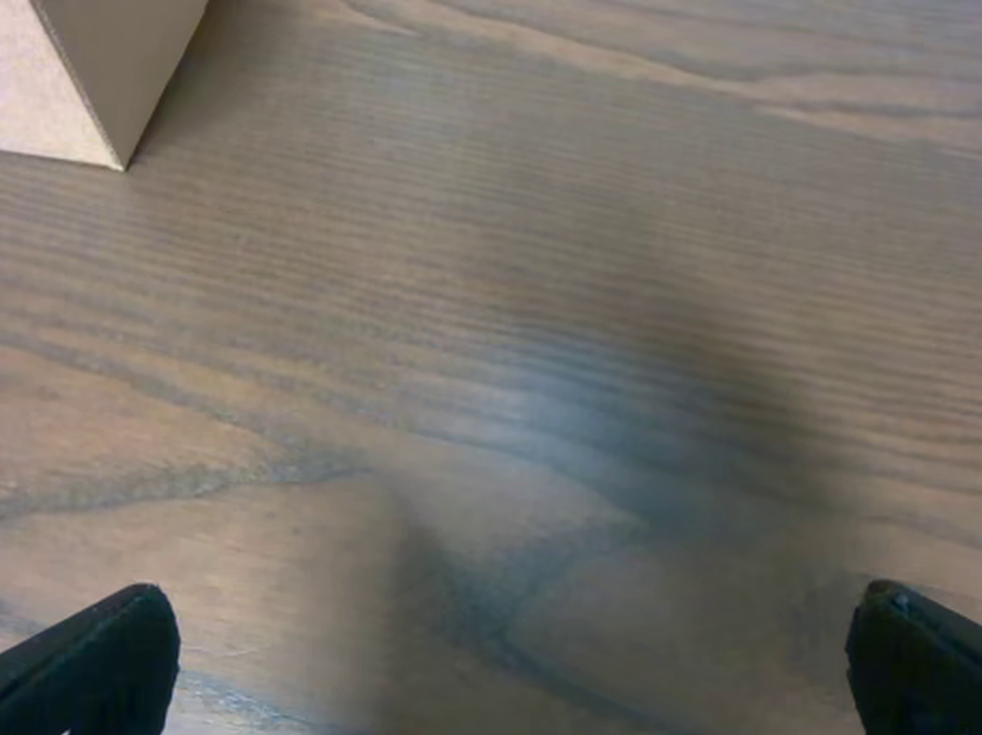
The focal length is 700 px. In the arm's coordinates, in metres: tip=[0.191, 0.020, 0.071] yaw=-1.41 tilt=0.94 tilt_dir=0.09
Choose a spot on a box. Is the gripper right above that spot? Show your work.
Box: at (26, 76)
Spot straight below the gripper: (470, 698)
Offset right in the image ≈ -0.136 m
Offset up in the image ≈ 0.158 m
Image right, in the arm's axes = (cos(yaw), sin(yaw)) = (cos(-1.41), sin(-1.41)) = (0.160, -0.987)
Image up, in the arm's axes = (-sin(yaw), cos(yaw)) = (0.987, 0.160)
Move = offset right · image right + offset up · image up = -0.136 · (0.160, -0.987) + 0.158 · (0.987, 0.160) = (0.134, 0.160) m
Target = tip + move = (0.191, 0.020) + (0.134, 0.160) = (0.325, 0.180) m
Distance to move = √(0.134² + 0.160²) = 0.209 m
Lined up (within 0.02 m)? 0.209 ≥ 0.02, so no
